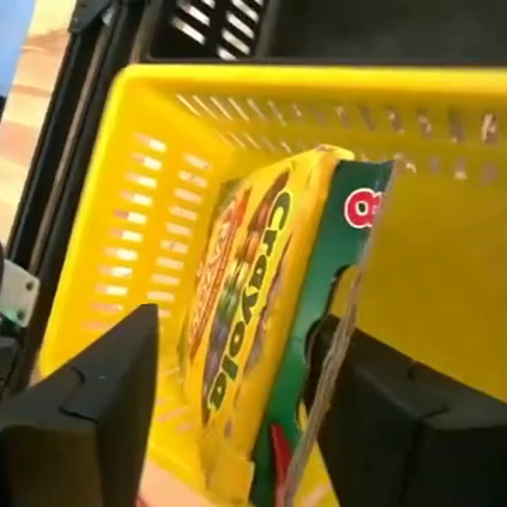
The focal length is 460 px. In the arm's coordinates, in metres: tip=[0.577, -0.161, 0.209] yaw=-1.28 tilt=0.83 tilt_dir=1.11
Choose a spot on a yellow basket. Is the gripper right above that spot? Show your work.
Yellow basket: pixel (504, 276)
Where the gripper would land: (235, 329)
Offset right in the picture ≈ 0.050 m
Offset up in the picture ≈ 0.015 m
Picture right, in the arm's axes = (cos(yaw), sin(yaw)) = (cos(-1.28), sin(-1.28)) = (0.287, -0.958)
Picture up, in the arm's axes = (-sin(yaw), cos(yaw)) = (0.958, 0.287)
Move = offset right × picture right + offset up × picture up = 0.050 × (0.287, -0.958) + 0.015 × (0.958, 0.287) = (0.029, -0.044) m
New position = tip + move = (0.577, -0.161) + (0.029, -0.044) = (0.606, -0.205) m
Length of the move = √(0.029² + (-0.044)²) = 0.053 m
Lined up (within 0.02 m)? 0.053 ≥ 0.02, so no
